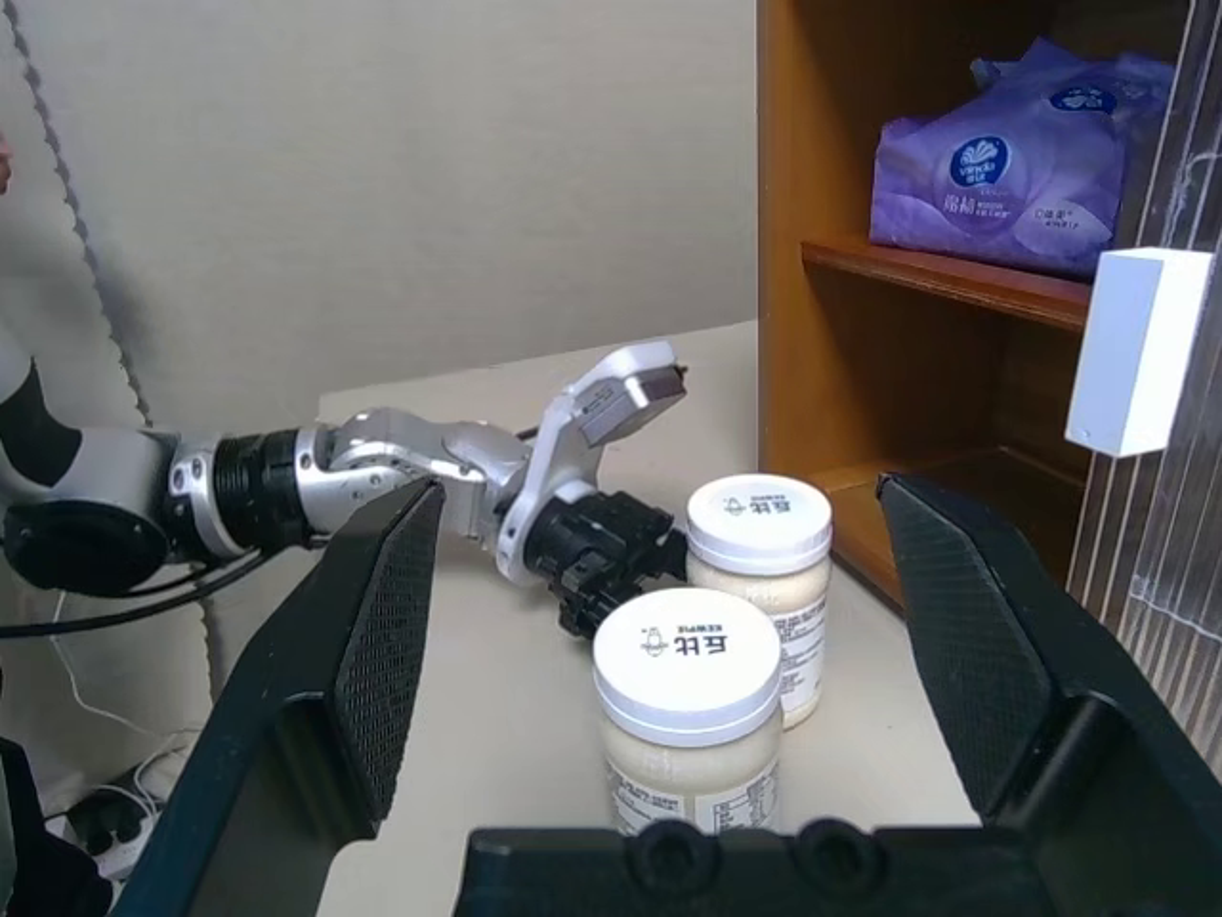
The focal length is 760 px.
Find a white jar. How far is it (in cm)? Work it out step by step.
Pixel: (684, 658)
Edge pixels: (605, 712), (780, 708)
Size in pixels = √((780 - 605)² + (712 - 708)²) = 175 px
Physical size ≈ 5.3 cm
Distance from the camera = focal length · physical size / size in pixels = 760 · 5.3 / 175 = 23.0 cm
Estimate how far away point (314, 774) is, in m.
0.071
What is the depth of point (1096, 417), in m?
0.231
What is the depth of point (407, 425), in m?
0.385
